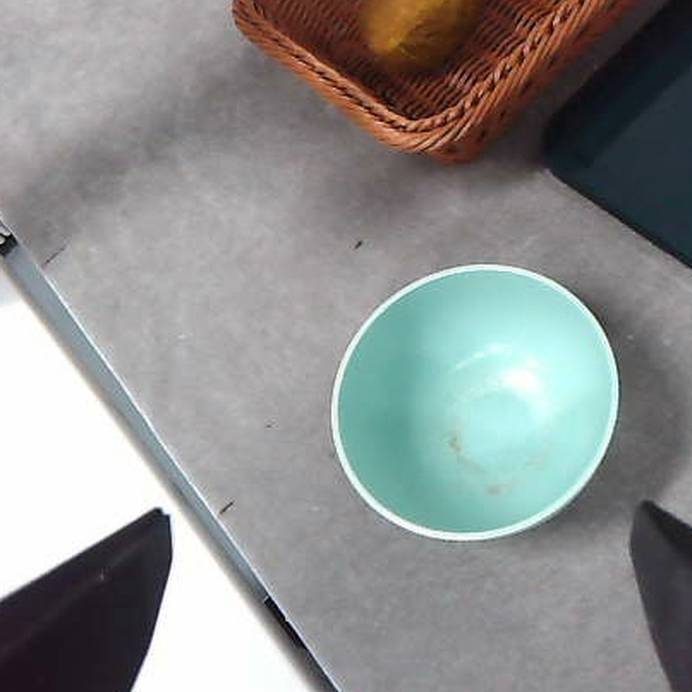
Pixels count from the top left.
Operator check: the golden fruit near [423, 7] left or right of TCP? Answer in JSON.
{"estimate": "right"}

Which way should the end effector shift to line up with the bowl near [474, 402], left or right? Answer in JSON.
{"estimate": "right"}

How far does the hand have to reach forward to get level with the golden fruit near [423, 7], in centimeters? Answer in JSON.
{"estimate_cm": 34.5}

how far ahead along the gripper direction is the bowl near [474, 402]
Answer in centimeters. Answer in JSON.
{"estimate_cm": 23.0}

